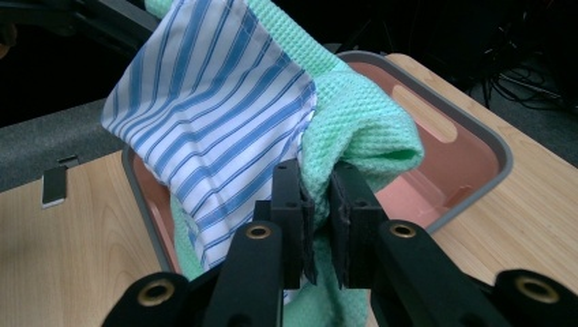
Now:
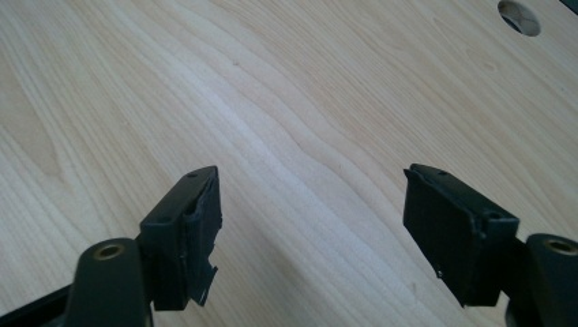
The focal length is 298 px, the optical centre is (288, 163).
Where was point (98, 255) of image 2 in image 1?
on the gripper
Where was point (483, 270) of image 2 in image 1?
on the gripper
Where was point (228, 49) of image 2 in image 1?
out of view
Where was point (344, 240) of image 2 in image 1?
out of view
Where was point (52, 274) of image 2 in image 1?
out of view
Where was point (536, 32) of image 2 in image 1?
out of view
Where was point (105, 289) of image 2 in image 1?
on the gripper
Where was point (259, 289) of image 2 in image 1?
out of view
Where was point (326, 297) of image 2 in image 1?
out of view
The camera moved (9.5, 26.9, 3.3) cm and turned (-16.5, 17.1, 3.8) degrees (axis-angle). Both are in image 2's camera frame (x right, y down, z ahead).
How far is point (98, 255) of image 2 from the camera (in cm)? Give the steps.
Same point in image 1: it moves with the camera, so can't triangulate
Estimated depth ≈ 6.3 cm
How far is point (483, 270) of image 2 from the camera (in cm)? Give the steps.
Same point in image 1: it moves with the camera, so can't triangulate
Estimated depth ≈ 6.8 cm
